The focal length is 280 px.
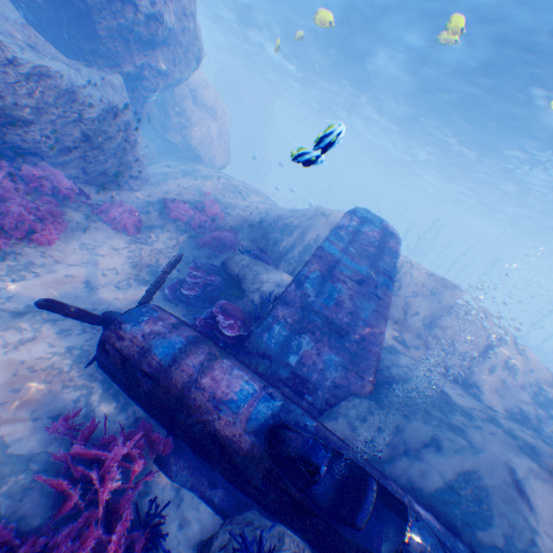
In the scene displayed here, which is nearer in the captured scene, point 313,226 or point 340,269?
point 340,269

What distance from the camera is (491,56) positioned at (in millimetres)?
13023

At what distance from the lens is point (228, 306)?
6141 millimetres

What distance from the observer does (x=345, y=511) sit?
3406 mm

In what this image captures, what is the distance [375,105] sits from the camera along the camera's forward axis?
2591cm

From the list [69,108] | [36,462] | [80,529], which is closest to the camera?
[80,529]

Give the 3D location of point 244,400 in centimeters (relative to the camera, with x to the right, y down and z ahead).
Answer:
(-45, 172, 383)

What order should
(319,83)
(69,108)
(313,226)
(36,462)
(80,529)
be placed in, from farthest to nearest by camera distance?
(319,83) → (313,226) → (69,108) → (36,462) → (80,529)

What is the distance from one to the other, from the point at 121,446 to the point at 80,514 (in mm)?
815

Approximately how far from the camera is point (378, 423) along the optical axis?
479 cm

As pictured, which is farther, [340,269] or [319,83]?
[319,83]

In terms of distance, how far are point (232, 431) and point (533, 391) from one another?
8.15 meters

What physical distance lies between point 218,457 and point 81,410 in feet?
7.49

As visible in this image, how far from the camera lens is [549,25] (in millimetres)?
10195

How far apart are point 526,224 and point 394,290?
1566 inches

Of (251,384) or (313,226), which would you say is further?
(313,226)

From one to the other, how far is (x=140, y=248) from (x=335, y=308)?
6.45 metres

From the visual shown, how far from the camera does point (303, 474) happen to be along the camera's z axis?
10.4ft

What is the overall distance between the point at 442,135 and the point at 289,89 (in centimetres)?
2114

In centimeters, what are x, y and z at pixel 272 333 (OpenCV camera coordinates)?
(-8, 118, 577)

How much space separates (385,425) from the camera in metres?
4.75

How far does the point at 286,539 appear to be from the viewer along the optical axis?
358 centimetres

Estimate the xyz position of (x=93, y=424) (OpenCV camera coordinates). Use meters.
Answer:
(-2.55, 2.07, 3.86)
